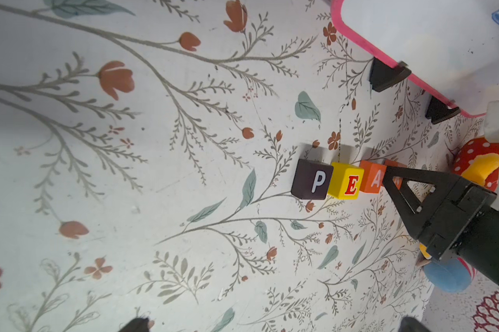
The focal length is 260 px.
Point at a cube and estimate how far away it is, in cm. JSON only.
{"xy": [374, 170], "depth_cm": 25.9}
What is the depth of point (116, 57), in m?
0.123
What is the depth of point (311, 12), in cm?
17.9
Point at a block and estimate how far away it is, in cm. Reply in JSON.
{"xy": [312, 177], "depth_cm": 20.9}
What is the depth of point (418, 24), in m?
0.176
